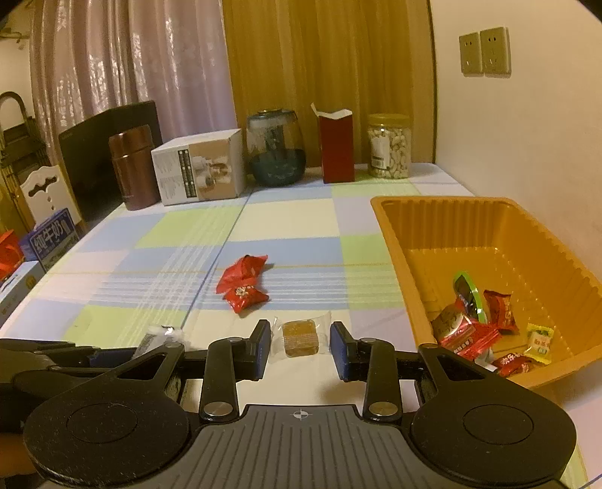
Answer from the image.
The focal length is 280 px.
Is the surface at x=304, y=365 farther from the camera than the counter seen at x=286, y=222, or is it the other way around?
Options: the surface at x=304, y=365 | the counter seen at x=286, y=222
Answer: the counter seen at x=286, y=222
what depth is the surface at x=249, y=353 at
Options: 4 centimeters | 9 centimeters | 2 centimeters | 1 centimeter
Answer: 9 centimeters
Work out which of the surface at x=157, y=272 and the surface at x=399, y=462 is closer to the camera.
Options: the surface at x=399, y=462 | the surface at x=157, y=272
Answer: the surface at x=399, y=462
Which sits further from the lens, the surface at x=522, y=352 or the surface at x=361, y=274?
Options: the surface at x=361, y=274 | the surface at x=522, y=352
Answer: the surface at x=361, y=274
